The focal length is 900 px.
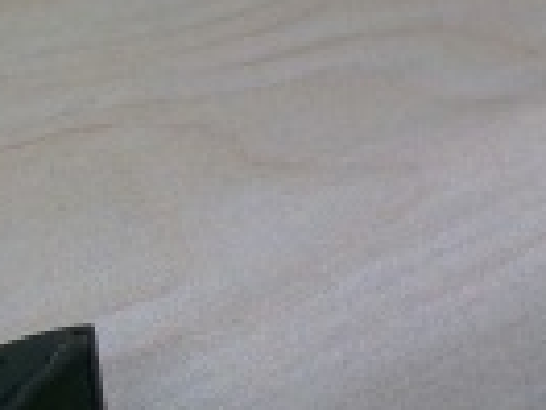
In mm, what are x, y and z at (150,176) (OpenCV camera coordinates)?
(-16, -4, 129)

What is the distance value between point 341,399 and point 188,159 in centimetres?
4.2

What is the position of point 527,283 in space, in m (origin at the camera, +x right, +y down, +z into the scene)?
(0.032, 0.010, 0.110)

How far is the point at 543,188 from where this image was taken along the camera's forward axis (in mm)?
117

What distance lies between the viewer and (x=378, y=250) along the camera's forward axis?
116 millimetres

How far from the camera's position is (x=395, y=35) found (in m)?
0.136

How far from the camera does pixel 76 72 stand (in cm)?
14.2

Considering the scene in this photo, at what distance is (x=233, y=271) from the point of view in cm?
11.9

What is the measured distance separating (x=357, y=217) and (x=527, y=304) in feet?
0.084

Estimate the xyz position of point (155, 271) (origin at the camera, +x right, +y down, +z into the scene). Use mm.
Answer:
(-15, 9, 121)

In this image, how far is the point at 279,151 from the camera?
0.128 metres

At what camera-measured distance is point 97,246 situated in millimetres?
125

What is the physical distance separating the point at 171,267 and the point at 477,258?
0.129 ft

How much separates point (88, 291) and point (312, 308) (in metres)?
0.029

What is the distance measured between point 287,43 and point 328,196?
28 mm

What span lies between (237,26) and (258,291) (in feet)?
0.148

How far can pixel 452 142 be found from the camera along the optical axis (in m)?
0.124

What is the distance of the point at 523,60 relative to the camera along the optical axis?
0.129 m
